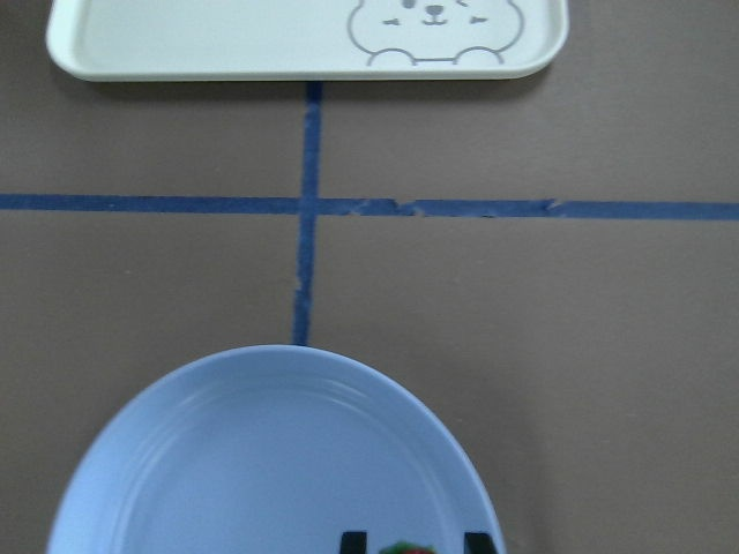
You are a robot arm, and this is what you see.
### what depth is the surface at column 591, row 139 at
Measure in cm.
29 cm.

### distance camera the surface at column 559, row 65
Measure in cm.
30 cm.

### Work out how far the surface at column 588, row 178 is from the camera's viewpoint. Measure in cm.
28 cm.

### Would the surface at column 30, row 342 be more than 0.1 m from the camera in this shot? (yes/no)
Yes.

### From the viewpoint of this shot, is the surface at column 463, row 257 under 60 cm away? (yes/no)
Yes.

